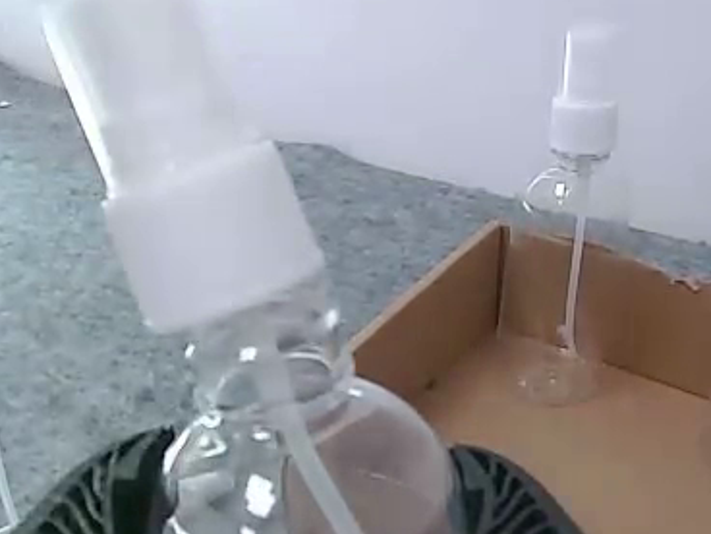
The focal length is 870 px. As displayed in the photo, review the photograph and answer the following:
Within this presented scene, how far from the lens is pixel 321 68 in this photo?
524 mm

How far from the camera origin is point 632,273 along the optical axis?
33.6cm

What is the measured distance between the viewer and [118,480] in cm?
11.4

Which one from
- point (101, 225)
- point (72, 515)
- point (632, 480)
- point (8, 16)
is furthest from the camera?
point (8, 16)

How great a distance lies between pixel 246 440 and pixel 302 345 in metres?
0.015

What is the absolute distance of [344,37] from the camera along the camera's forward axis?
0.506 metres

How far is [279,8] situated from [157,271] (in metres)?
0.442

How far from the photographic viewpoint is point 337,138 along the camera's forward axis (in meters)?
0.540

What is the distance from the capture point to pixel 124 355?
1.212ft

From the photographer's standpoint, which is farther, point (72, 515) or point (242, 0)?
point (242, 0)

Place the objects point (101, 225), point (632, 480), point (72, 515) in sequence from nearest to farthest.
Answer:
1. point (72, 515)
2. point (632, 480)
3. point (101, 225)

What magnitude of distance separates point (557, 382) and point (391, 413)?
0.781 feet

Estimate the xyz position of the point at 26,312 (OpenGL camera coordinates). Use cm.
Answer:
(-15.1, -2.1, -39.6)

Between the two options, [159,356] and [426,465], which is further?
[159,356]

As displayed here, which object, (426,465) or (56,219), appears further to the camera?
(56,219)

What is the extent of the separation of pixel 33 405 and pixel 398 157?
0.266 m

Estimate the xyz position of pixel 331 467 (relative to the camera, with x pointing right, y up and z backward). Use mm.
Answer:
(-3, -26, -112)

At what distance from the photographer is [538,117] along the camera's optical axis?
0.471 meters

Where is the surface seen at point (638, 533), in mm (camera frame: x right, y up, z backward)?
(92, -86, -289)

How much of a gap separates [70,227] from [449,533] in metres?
0.388

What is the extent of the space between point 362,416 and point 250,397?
0.015 metres

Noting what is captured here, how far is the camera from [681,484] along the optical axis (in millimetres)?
306

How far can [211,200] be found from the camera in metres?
0.103
